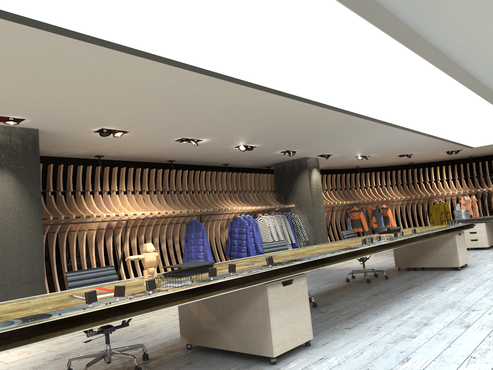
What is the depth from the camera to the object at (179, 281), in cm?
289.3
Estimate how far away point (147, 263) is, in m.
3.047
